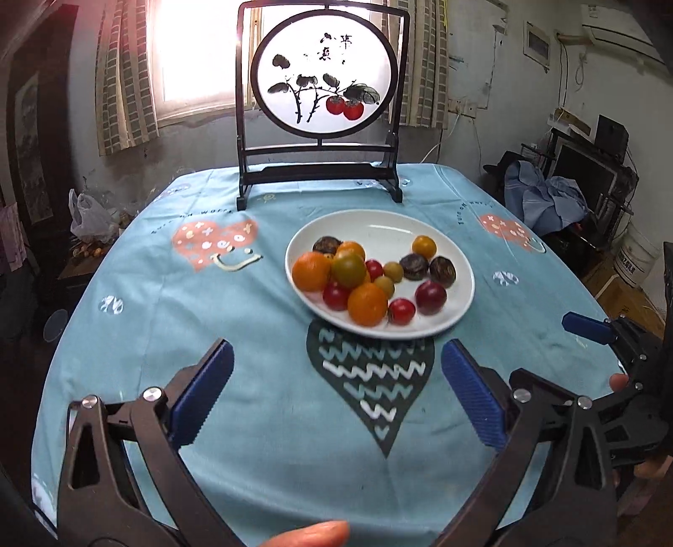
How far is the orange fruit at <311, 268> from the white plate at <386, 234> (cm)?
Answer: 19.7 cm
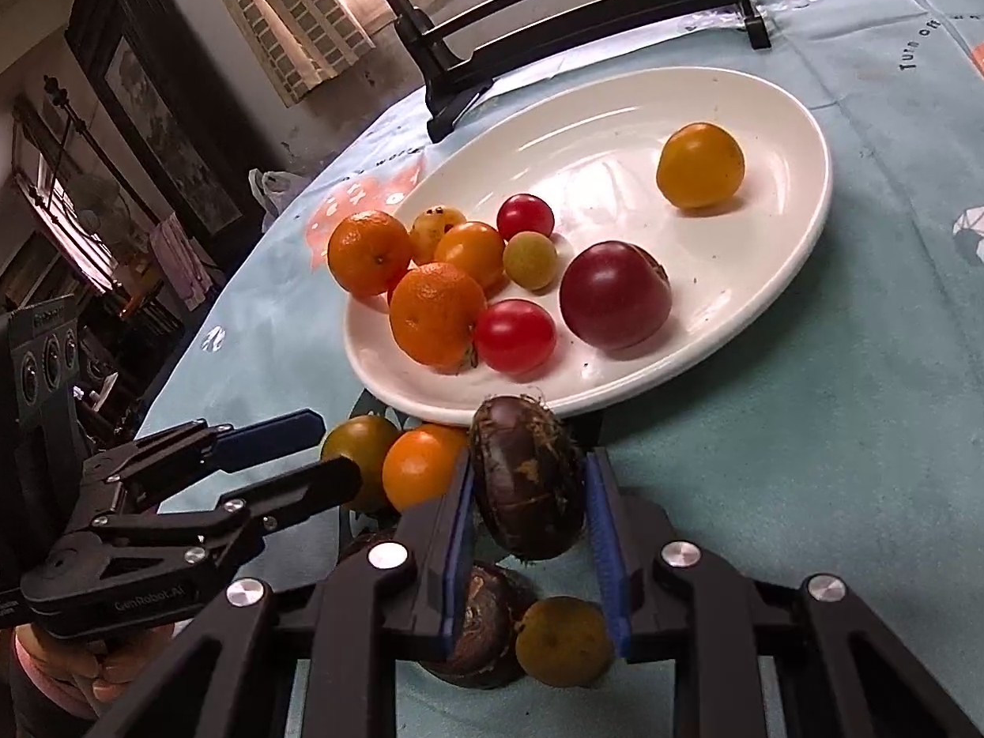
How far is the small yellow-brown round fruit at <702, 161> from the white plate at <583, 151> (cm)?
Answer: 12.2 cm
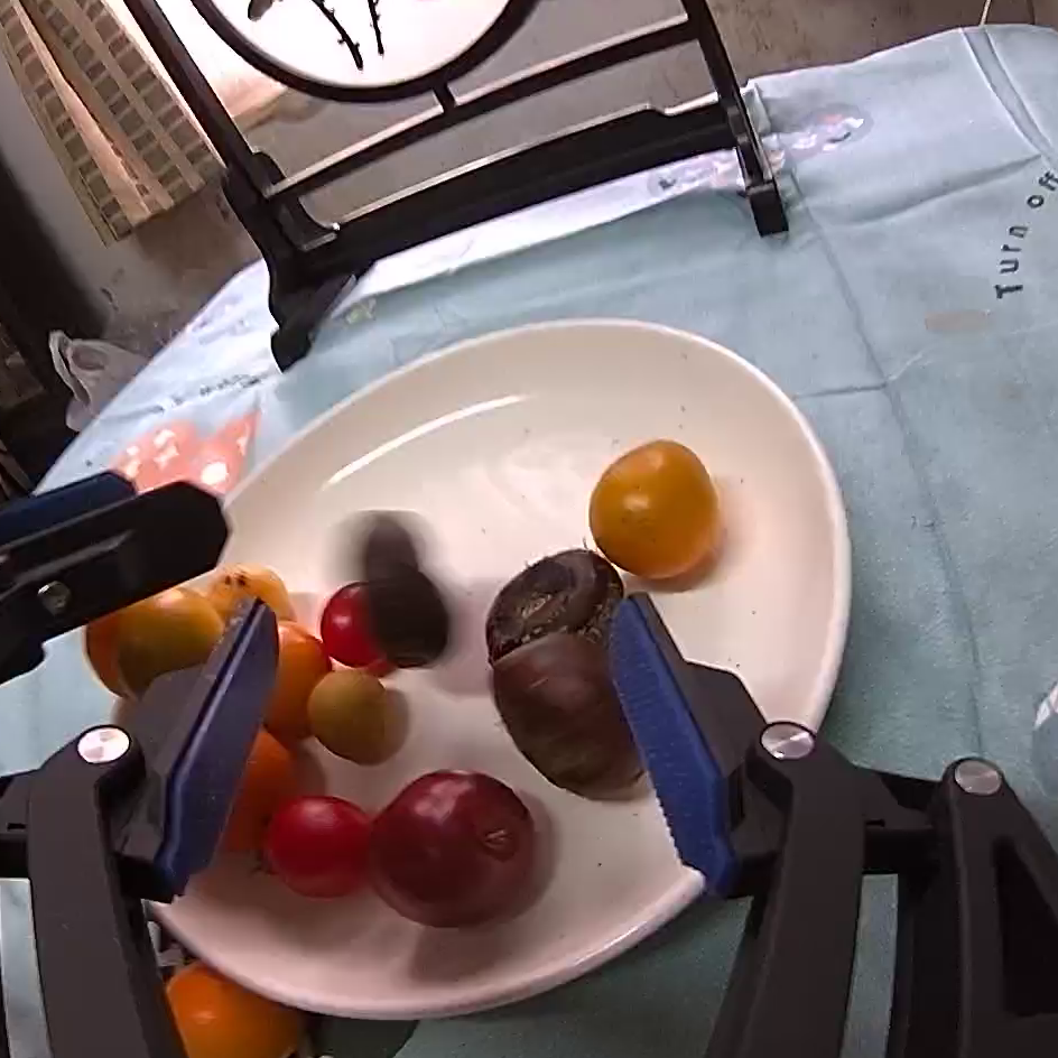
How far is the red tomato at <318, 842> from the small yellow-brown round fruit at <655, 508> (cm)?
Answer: 12.6 cm
